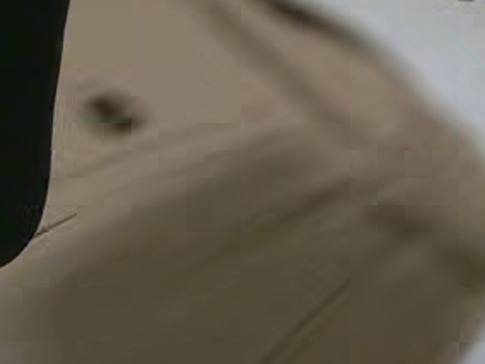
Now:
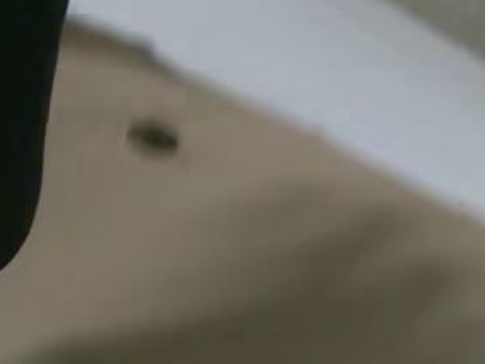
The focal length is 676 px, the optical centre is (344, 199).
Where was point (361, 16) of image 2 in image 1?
out of view
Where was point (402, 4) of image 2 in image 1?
out of view
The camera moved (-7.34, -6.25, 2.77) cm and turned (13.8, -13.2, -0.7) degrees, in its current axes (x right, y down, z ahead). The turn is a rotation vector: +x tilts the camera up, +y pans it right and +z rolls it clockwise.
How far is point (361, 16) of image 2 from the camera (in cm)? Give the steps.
Same point in image 1: out of view, so can't triangulate
Estimated depth ≈ 79.3 cm
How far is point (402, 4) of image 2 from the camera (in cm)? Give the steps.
Same point in image 1: out of view, so can't triangulate
Estimated depth ≈ 87.2 cm
